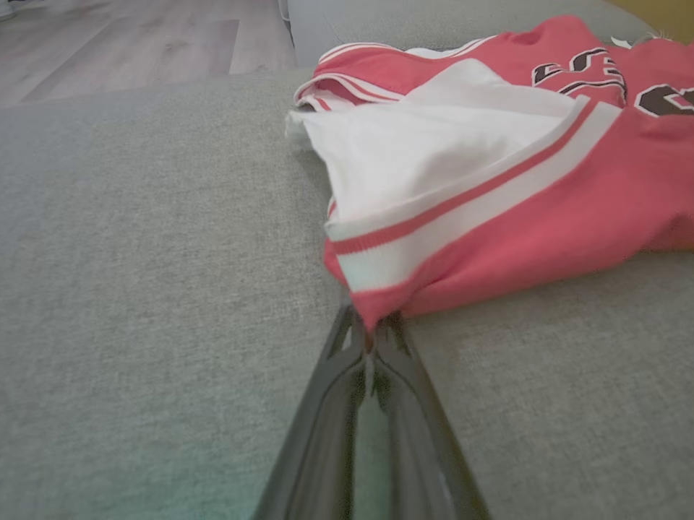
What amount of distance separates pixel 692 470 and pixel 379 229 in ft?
0.342

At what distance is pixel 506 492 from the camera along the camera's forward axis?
0.080 meters

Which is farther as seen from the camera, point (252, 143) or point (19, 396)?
point (252, 143)

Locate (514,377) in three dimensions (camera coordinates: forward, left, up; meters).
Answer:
(0.098, -0.048, -0.034)

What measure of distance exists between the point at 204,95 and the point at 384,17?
14.35 inches

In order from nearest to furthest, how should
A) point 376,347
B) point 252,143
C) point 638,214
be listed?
point 376,347
point 638,214
point 252,143

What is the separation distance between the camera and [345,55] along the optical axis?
0.809 ft

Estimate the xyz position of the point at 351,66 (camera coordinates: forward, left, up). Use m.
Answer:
(0.242, -0.003, 0.131)

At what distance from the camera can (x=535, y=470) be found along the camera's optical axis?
83mm

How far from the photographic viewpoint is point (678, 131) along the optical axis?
147 mm

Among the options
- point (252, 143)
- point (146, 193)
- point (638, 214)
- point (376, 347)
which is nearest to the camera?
point (376, 347)

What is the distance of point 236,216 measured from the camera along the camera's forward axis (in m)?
0.148

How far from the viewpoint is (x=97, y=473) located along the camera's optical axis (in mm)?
87

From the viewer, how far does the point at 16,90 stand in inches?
52.03

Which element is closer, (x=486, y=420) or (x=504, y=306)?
(x=486, y=420)

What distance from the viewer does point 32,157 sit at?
0.200m

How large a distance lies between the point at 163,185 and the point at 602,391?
187 millimetres

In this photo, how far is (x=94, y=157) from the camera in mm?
191

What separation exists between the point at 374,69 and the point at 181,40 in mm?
1841

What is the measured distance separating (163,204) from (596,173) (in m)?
0.174

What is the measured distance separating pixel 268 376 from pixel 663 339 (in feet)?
0.404

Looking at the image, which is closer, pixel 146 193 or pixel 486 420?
pixel 486 420

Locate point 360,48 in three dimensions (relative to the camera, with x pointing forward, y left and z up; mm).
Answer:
(248, -9, 147)
